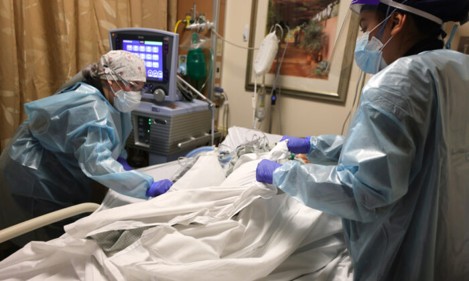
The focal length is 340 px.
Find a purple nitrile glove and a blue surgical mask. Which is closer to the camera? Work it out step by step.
Purple nitrile glove: pixel (297, 144), depth ~ 143.0 cm
Blue surgical mask: pixel (370, 52), depth ~ 106.0 cm
Depths: 106.0 < 143.0
Answer: blue surgical mask
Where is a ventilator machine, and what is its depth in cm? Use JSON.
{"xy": [163, 99], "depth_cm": 185.7}
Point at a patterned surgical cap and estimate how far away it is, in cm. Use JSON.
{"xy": [122, 66], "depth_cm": 146.5}
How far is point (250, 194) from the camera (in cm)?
103.7
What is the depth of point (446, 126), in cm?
87.6
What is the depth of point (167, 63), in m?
1.85
